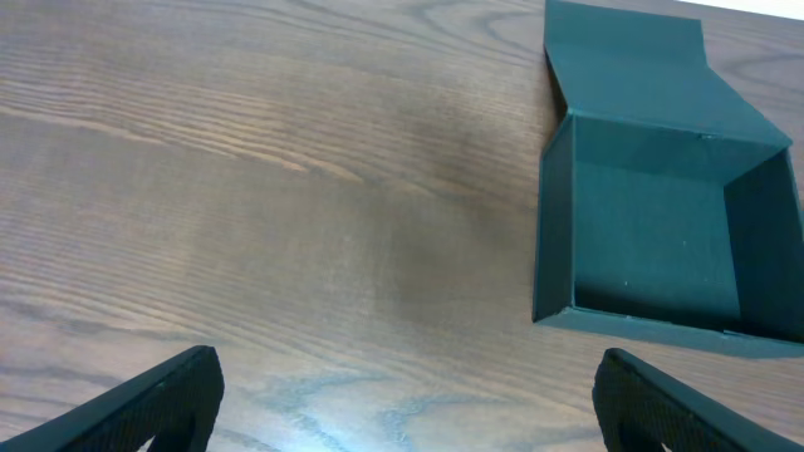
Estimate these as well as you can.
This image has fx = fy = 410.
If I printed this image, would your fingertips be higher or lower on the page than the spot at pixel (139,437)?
Higher.
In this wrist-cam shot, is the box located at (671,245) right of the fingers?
yes
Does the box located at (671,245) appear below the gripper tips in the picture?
No.
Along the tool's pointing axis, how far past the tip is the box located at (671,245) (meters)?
0.289 meters forward.
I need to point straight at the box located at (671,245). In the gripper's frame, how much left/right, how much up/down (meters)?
0.269 meters right / 0.125 meters down.
